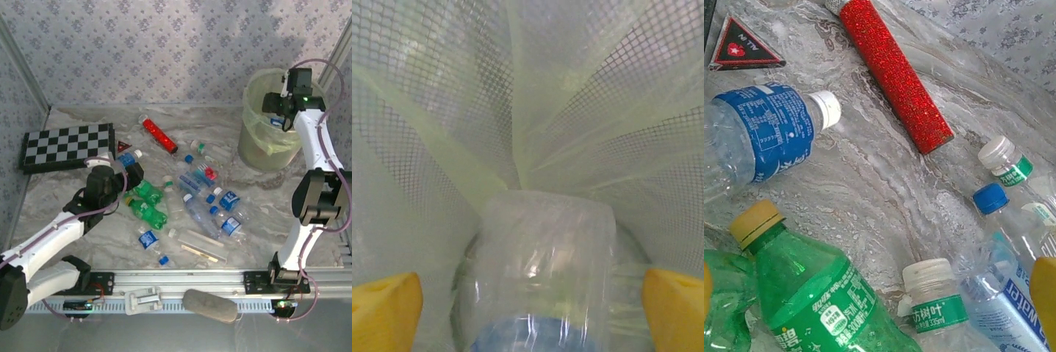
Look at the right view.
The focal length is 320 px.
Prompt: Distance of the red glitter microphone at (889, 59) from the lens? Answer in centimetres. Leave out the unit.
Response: 33.8

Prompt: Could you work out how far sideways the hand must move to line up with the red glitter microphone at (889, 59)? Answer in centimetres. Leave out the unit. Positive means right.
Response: 2.2

